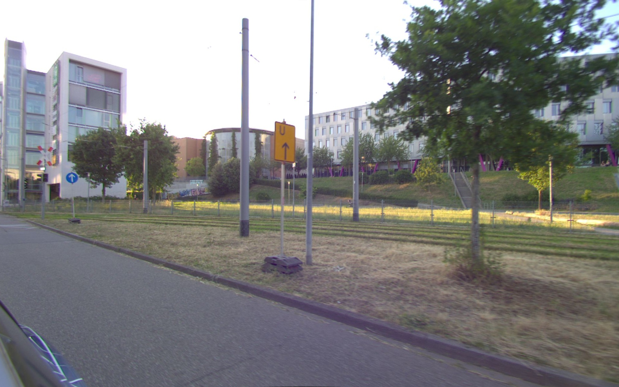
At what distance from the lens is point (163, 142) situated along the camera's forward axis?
1415 inches

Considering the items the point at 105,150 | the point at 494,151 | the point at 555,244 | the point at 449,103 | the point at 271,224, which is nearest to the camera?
the point at 449,103

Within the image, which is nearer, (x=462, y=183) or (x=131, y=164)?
(x=131, y=164)

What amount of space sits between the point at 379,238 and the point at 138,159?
99.7 feet

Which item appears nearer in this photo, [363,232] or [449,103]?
[449,103]

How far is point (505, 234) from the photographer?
1148 centimetres

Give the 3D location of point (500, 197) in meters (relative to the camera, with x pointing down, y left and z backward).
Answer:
(0.73, -28.68, -47.13)

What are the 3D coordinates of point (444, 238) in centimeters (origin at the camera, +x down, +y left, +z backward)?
(142, -439, -1011)

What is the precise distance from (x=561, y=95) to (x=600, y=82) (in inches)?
35.9

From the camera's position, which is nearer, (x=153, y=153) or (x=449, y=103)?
(x=449, y=103)

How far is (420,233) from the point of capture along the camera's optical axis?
39.3ft

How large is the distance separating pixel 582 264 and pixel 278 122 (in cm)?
646

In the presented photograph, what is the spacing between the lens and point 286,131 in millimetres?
6191

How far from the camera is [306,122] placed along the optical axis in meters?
6.09

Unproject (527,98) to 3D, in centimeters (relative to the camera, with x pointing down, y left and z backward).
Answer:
(-116, -285, -411)

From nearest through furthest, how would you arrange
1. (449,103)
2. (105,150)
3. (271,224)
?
(449,103) < (271,224) < (105,150)

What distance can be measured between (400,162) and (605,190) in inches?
1468

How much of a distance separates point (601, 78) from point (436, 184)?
2234 inches

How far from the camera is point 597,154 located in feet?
17.3

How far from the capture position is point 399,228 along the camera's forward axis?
14127 millimetres

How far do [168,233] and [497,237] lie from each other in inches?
466

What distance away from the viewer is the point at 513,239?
10.1 metres

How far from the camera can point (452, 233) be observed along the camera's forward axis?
11.9 metres
